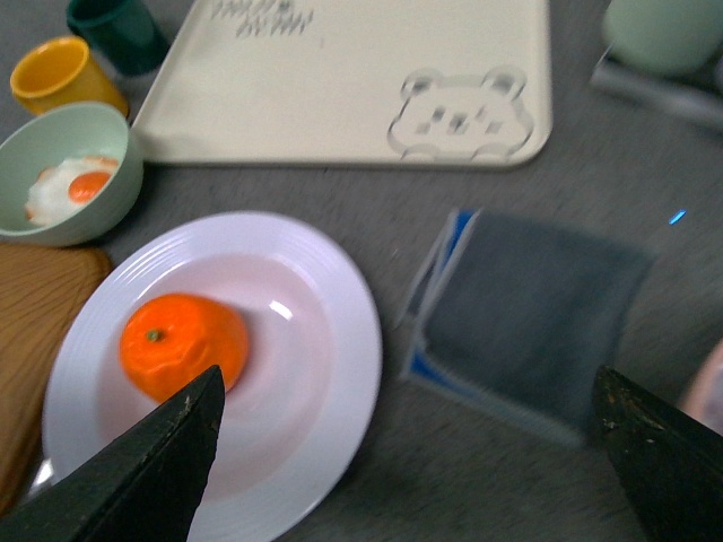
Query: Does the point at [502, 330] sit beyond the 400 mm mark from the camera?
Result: No
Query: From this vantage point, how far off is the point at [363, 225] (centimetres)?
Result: Around 34.2 cm.
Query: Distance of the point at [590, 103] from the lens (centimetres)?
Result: Estimated at 35.5 cm.
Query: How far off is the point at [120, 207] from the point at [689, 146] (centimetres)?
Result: Somewhere around 43.5 cm.
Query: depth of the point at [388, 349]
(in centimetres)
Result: Approximately 29.4 cm.
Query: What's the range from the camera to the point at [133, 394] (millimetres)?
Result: Roughly 295 mm.
